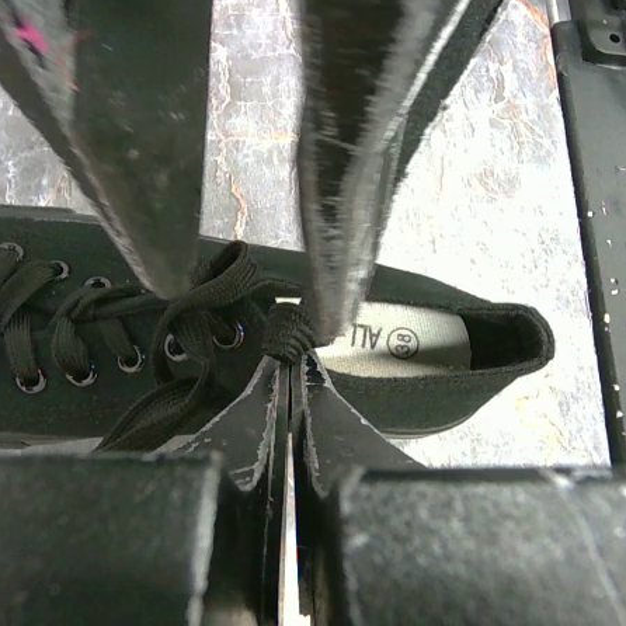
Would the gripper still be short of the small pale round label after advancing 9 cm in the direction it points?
Nope.
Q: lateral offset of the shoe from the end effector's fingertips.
Left: 9.2 cm.
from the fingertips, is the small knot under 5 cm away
Yep.
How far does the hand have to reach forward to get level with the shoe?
Approx. 2.1 cm.
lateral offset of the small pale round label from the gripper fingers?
Right: 4.3 cm.
